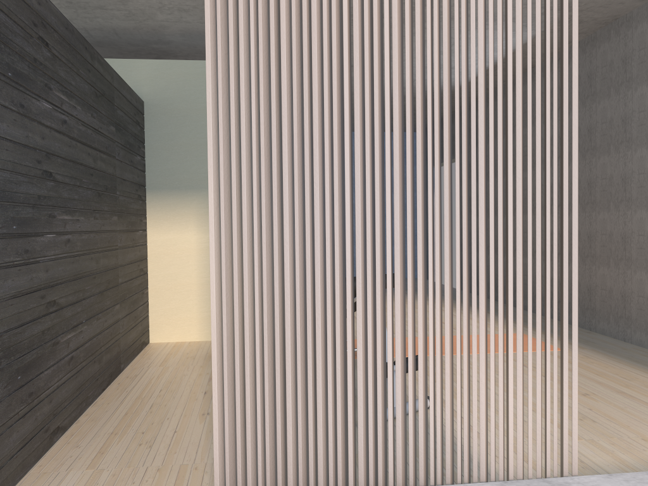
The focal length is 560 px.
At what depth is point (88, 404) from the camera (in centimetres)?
323

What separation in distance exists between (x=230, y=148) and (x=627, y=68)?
4.35 meters

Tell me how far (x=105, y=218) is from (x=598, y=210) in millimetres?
4206

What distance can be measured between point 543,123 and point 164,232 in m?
4.15

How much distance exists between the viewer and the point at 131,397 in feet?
11.2

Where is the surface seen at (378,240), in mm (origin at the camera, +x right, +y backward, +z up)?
(157, -1630, 8)

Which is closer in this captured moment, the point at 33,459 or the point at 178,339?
the point at 33,459

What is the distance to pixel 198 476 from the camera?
2322 millimetres

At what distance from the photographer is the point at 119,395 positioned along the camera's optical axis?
3.45 meters

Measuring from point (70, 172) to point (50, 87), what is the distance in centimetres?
46

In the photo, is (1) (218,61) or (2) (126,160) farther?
(2) (126,160)

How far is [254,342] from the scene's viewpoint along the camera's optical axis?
5.33 feet

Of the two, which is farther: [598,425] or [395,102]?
[598,425]

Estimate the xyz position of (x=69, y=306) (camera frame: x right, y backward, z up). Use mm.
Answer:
(-1330, -2938, -333)

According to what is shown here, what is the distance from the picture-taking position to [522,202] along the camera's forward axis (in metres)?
1.70

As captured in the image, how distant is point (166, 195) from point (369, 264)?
374 cm

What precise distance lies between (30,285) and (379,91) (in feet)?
5.79

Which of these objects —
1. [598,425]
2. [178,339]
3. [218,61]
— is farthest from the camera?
[178,339]

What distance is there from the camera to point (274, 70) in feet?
5.18

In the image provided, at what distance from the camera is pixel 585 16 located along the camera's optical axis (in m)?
4.74

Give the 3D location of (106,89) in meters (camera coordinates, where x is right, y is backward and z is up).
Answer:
(-1.44, -3.73, 1.02)

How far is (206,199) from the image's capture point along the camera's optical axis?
198 inches

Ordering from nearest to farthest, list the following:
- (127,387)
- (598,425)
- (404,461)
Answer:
(404,461), (598,425), (127,387)
